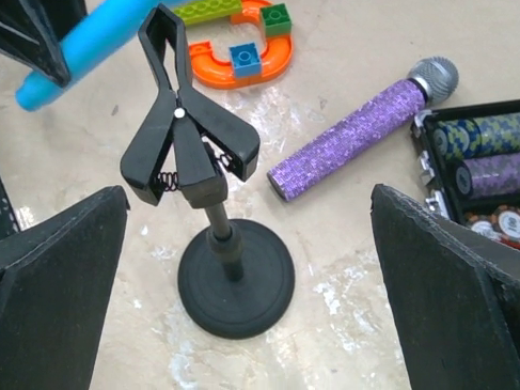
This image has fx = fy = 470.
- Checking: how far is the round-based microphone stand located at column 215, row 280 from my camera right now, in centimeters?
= 42.7
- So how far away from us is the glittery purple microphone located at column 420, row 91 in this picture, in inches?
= 19.2
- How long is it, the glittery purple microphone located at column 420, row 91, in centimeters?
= 23.4
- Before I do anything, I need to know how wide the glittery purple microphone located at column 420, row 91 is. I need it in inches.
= 1.5
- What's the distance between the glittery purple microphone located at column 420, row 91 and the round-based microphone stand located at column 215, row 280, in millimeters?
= 285
